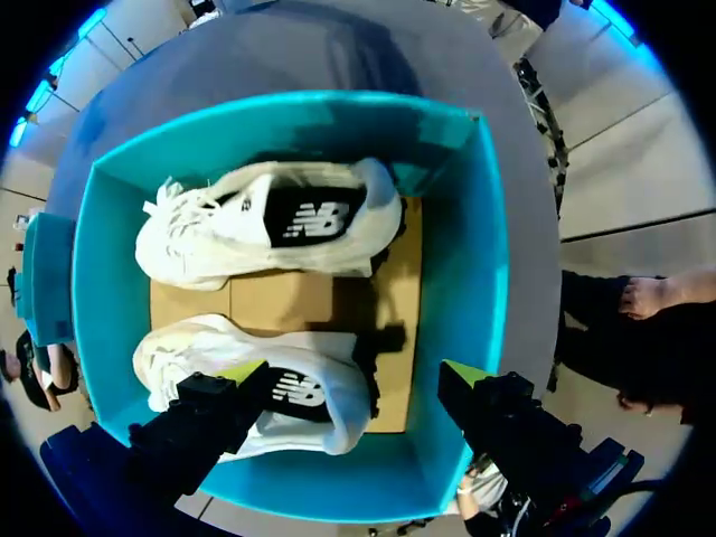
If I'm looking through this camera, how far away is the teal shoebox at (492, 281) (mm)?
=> 115 mm
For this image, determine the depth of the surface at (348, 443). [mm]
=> 121 mm
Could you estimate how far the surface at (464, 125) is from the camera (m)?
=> 0.121 m
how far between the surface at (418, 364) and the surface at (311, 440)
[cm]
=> 13.3 cm
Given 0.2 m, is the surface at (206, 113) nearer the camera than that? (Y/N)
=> Y
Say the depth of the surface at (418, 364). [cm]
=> 23.0 cm
